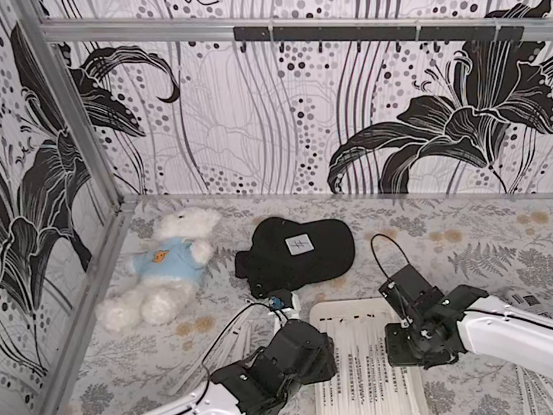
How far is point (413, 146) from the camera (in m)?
1.19
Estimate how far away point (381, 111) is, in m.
1.11
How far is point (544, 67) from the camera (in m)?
1.03
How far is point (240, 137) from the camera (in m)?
1.15
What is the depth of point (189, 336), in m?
1.00
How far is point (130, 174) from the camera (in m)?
1.22
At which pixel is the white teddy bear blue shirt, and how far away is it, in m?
(169, 270), 1.018 m
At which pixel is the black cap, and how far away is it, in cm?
(283, 254), 108.7 cm
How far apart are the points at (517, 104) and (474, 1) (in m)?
0.26
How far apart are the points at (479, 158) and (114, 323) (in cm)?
85.7
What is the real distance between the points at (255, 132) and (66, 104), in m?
0.38
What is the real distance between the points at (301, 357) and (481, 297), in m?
0.24
